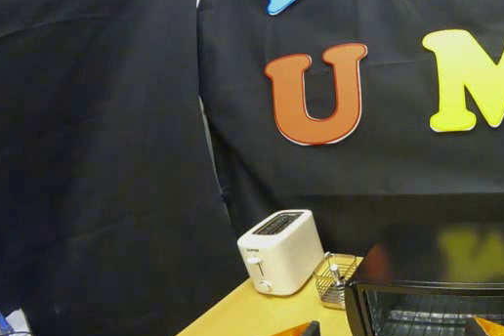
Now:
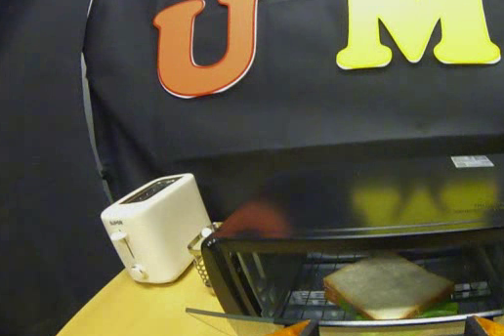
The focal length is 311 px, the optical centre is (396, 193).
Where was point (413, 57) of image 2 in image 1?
[494, 122]
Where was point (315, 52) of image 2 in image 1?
[411, 113]
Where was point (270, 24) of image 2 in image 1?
[371, 86]
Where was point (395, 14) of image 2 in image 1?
[478, 80]
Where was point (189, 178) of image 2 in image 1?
[308, 213]
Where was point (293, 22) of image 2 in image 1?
[391, 85]
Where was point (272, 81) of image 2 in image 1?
[376, 137]
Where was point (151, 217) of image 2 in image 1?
[282, 247]
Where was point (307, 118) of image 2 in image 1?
[407, 171]
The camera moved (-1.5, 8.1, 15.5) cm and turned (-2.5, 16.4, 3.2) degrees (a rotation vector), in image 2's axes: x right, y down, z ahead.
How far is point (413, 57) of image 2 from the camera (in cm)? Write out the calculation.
In image 1: (494, 122)
Lens distortion: too large to triangulate
Depth: about 59.6 cm
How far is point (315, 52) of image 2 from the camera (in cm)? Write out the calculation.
In image 1: (411, 113)
Lens distortion: too large to triangulate
Depth: about 57.6 cm
